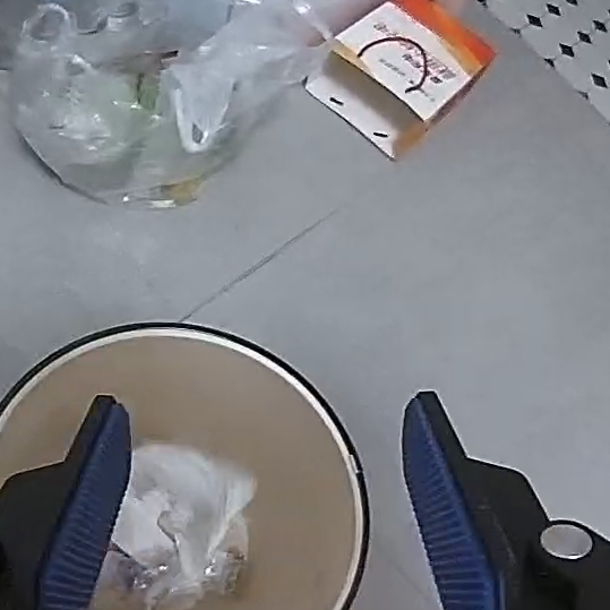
Moving the round beige trash bin at (190,387) over to the orange-white box at (391,75) requires a horizontal shift in the frame to the right.
Pushing the round beige trash bin at (190,387) to the orange-white box at (391,75) moves it, in depth from the camera, farther
Along the image's vertical axis, the orange-white box at (391,75) is displaced from the round beige trash bin at (190,387) in this direction: up.
